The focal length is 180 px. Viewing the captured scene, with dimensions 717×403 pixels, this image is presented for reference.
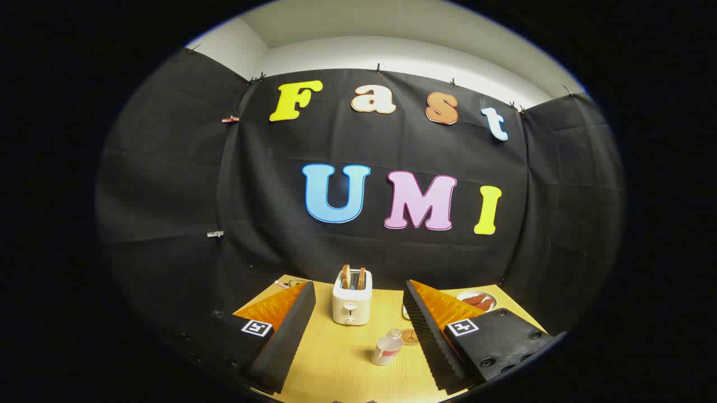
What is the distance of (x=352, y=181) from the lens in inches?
33.31

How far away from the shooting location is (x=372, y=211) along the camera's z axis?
0.856 m

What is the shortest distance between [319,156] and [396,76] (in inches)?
28.38

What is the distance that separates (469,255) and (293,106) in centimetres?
135.3

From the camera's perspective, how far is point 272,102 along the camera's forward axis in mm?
807

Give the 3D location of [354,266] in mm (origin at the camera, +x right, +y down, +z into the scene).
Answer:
(-36, 333, 880)

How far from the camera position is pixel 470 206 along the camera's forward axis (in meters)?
0.840

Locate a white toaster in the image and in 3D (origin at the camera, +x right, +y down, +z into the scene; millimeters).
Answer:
(352, 302), at (-31, 337, 506)

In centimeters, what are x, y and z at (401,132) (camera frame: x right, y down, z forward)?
(19.4, -43.0, 82.0)

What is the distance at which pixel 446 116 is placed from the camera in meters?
0.804

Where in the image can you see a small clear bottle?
[387, 348]

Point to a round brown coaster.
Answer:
[410, 336]

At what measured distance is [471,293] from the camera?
27.28 inches

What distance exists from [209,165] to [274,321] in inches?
41.61

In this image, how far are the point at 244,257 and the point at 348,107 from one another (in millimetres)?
1116

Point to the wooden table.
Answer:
[336, 358]

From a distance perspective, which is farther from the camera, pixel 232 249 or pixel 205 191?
pixel 232 249

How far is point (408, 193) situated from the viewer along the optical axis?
33.25 inches

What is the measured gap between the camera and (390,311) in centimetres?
64.7
